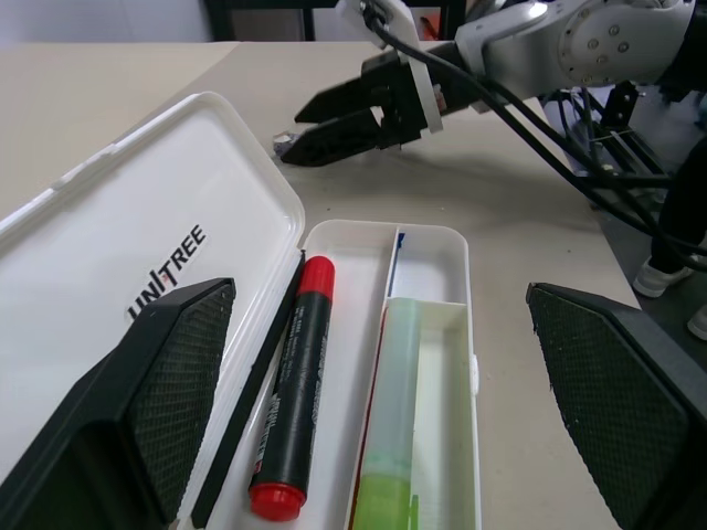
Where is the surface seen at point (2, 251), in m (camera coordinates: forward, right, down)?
(0.114, -0.093, -0.005)

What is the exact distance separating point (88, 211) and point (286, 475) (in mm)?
108

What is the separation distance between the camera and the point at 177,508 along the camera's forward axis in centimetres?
7.0

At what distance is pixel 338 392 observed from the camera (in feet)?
0.60

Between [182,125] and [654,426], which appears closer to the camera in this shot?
[654,426]

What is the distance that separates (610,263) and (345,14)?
8.27 inches

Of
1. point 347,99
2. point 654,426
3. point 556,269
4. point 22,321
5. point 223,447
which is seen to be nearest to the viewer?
point 654,426

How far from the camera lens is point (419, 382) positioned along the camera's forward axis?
183 millimetres

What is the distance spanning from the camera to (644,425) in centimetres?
6.4

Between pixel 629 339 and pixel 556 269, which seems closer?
pixel 629 339

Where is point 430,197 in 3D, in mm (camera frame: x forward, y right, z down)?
(296, 52, -48)

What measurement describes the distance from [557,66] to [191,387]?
0.29 m

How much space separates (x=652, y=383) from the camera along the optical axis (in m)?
0.06

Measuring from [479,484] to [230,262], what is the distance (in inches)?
5.12

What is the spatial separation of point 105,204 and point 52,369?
0.06 metres

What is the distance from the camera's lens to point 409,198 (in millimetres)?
296

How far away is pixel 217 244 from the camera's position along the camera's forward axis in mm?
185

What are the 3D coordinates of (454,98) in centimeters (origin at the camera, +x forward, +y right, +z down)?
(28.8, 6.7, -11.3)

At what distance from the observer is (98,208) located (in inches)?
5.57

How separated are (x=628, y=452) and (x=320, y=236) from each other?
0.673 ft

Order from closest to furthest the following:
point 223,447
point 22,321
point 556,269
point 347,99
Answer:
1. point 22,321
2. point 223,447
3. point 556,269
4. point 347,99

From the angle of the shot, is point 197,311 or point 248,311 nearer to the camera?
point 197,311

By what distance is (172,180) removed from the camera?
6.75 inches
